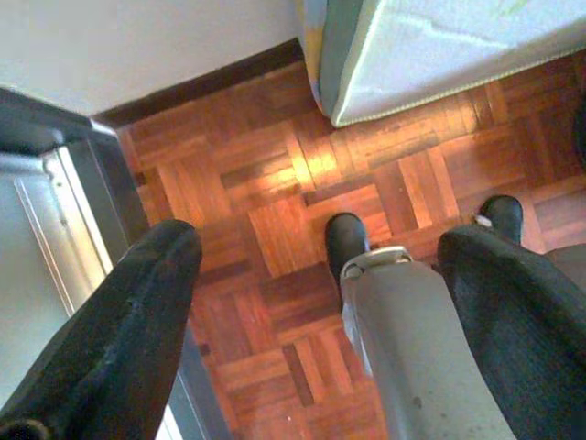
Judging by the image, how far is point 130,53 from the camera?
44.1cm

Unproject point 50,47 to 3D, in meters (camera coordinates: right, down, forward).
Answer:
(-0.251, -0.177, 0.376)

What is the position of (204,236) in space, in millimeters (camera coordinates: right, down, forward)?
(-164, 29, 664)

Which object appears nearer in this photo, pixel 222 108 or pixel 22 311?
pixel 22 311

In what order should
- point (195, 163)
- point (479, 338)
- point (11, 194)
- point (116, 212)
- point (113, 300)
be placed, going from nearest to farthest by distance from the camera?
point (113, 300)
point (479, 338)
point (11, 194)
point (116, 212)
point (195, 163)

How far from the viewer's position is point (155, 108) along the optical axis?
24.68 inches

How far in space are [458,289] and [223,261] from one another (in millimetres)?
600

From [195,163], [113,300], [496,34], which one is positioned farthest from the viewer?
[195,163]

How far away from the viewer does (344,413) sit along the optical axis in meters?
0.690

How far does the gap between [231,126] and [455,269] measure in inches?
23.37

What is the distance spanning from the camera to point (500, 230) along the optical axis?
0.637 metres

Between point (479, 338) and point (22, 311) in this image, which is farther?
point (22, 311)

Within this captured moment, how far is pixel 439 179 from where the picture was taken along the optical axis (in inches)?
25.18

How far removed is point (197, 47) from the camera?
48.1 centimetres

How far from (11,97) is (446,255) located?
51.8cm

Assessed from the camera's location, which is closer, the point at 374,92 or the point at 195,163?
the point at 374,92

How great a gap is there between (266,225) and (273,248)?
0.042 metres

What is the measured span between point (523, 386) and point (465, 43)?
0.333 metres

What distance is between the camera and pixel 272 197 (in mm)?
651

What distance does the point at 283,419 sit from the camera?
69.6 centimetres

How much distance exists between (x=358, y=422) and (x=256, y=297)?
30.3 centimetres

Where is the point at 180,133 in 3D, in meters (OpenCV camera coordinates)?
(-0.202, -0.152, 0.646)

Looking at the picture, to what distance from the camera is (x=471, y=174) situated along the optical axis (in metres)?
0.637
